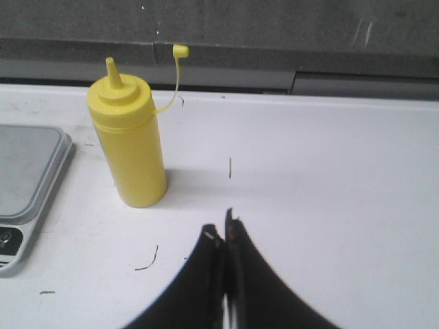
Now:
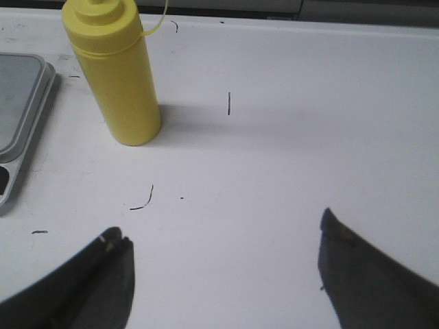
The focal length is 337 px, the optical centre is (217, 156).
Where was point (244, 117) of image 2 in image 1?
[243, 181]
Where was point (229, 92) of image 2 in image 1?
[230, 157]
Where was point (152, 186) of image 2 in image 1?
[157, 246]
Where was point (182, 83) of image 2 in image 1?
[186, 150]
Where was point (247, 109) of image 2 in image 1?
[246, 173]
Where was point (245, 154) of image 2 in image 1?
[244, 216]
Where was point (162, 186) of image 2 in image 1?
[166, 247]
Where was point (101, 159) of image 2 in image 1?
[110, 221]
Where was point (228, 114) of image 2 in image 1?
[229, 178]
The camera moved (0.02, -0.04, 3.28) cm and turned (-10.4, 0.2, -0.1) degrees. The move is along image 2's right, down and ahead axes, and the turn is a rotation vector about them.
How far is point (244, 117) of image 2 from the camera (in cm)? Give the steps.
In image 1: (243, 181)
Lens distortion: small
With the camera's turn undone = (243, 181) rotated by (10.4, -0.2, 0.1) degrees = (242, 120)
Shift in y = 120 - 117 = 3 px, too small to triangulate
Estimated depth ~ 43.3 cm
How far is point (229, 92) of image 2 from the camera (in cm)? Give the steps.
In image 1: (230, 157)
Lens distortion: small
With the camera's turn undone = (230, 157) rotated by (10.4, -0.2, 0.1) degrees = (229, 95)
Shift in y = 95 - 92 = 3 px, too small to triangulate
Estimated depth ~ 45.3 cm
